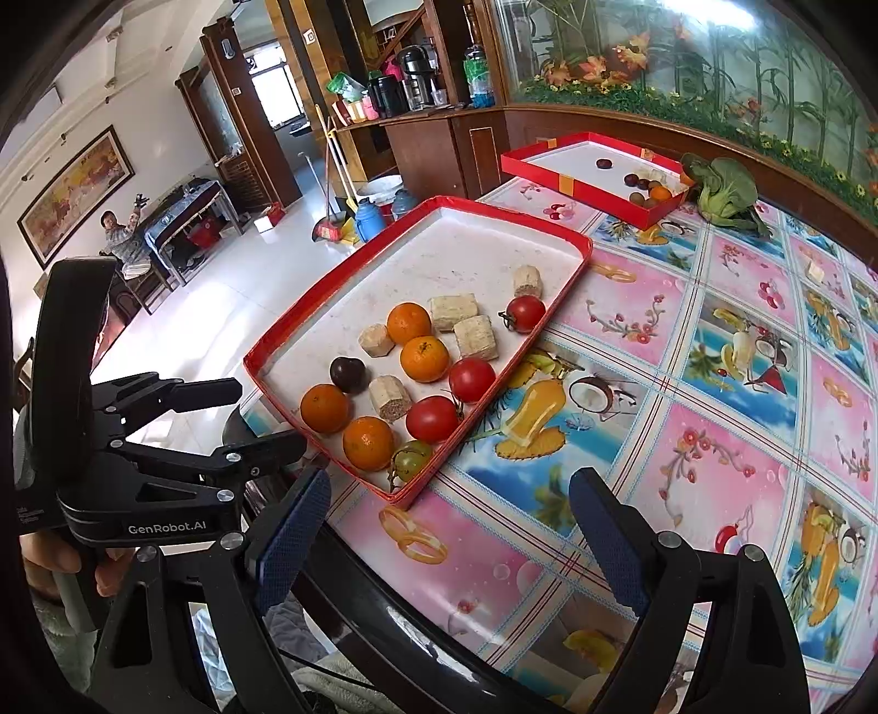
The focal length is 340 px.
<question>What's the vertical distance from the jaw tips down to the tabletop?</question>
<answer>82 mm</answer>
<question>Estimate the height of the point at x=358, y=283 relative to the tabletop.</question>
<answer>19 mm</answer>
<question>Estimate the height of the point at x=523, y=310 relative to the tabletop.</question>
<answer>27 mm</answer>
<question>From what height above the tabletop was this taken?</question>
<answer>204 mm</answer>
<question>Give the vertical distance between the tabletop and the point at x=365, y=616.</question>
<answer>0 mm</answer>
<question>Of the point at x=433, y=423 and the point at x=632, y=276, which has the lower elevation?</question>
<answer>the point at x=632, y=276</answer>
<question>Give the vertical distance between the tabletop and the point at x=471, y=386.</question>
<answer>24 mm</answer>
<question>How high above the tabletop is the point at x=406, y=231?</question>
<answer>33 mm</answer>
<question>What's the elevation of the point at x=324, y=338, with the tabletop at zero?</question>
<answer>15 mm</answer>
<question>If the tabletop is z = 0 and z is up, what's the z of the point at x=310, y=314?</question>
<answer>28 mm</answer>
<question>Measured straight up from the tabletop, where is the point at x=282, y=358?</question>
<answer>17 mm</answer>
